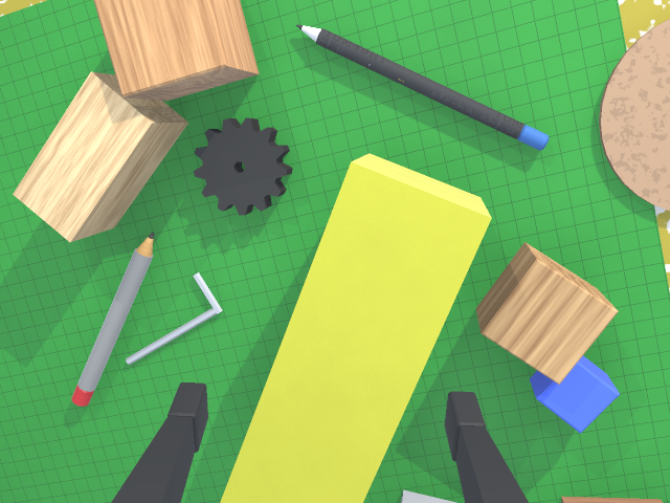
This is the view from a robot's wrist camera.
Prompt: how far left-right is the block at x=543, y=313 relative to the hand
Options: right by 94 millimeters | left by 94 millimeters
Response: right by 94 millimeters

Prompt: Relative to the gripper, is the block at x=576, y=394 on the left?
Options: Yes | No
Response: No

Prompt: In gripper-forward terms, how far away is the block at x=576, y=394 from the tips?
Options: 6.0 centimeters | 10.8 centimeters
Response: 10.8 centimeters

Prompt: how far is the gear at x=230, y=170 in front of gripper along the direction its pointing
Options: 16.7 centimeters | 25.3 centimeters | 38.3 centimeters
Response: 16.7 centimeters

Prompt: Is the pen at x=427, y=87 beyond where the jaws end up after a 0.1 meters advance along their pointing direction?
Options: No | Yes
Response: Yes

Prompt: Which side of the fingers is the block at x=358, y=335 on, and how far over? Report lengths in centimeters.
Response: Right by 1.2 centimeters

